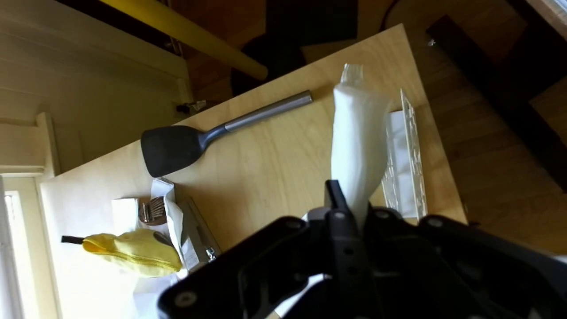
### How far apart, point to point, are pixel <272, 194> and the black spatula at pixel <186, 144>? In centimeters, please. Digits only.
18.9

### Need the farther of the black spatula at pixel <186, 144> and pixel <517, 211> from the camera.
pixel <517, 211>

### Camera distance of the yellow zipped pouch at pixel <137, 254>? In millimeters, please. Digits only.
603

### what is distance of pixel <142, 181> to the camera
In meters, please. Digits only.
0.675

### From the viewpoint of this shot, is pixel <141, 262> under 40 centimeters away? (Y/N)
N

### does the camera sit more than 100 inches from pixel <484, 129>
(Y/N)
N

